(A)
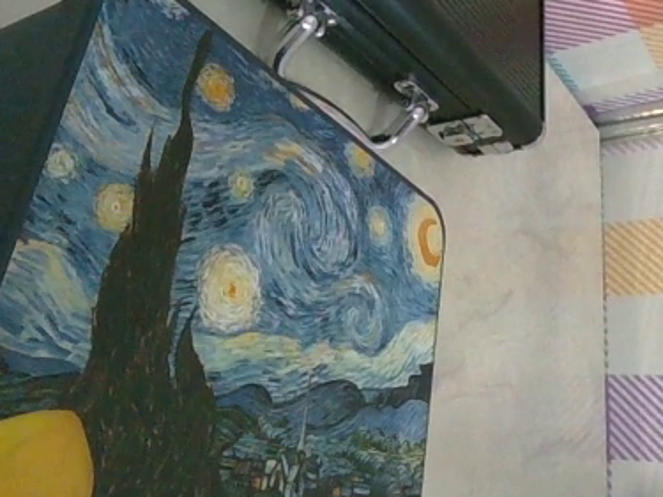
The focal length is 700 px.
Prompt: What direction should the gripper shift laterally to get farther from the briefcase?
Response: Right.

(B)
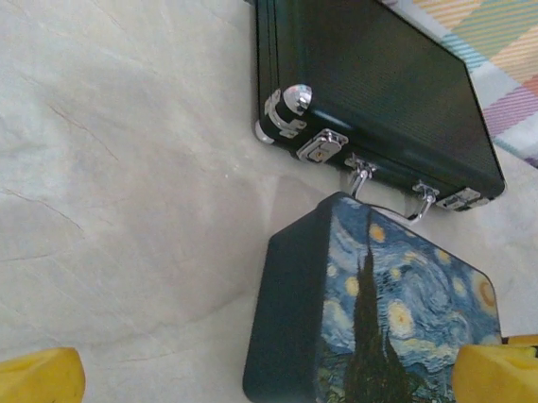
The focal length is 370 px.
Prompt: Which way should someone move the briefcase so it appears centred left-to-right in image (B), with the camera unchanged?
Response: Left.

